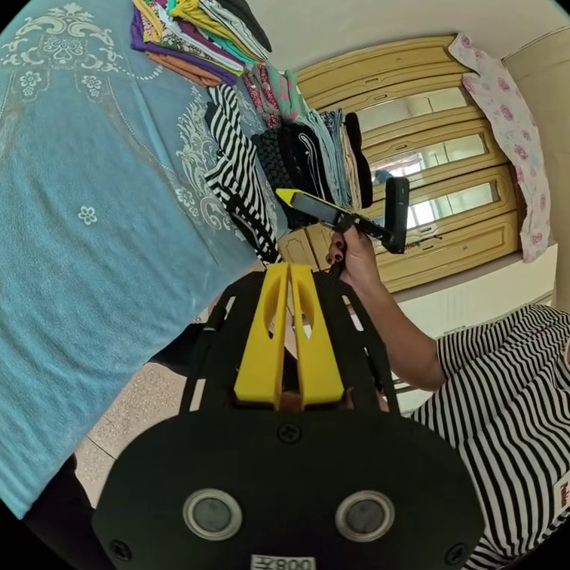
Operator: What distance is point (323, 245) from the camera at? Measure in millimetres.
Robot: 1598 mm
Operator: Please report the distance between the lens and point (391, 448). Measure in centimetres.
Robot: 4.3 cm
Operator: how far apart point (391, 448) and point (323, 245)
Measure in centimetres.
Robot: 161.6 cm
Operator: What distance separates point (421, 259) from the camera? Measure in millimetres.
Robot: 1513 mm
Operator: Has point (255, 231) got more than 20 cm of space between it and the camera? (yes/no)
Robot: yes
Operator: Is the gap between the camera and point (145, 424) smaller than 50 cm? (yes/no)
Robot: no
